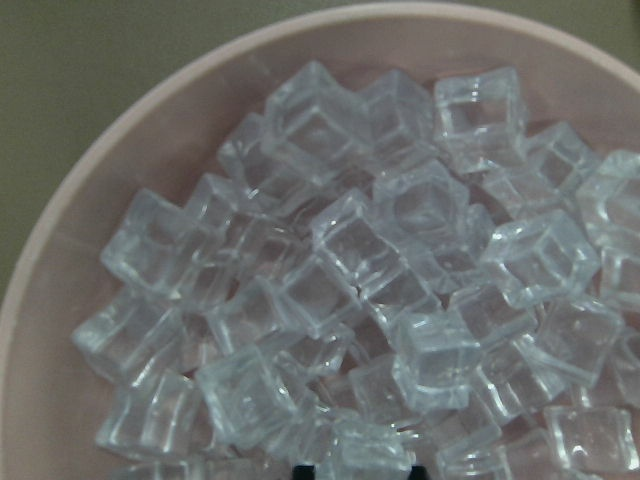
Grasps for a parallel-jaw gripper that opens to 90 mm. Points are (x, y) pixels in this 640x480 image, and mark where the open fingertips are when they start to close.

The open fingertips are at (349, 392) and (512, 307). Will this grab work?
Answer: Yes

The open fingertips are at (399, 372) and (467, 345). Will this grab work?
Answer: No

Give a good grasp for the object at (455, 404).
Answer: [[361, 382], [508, 334]]

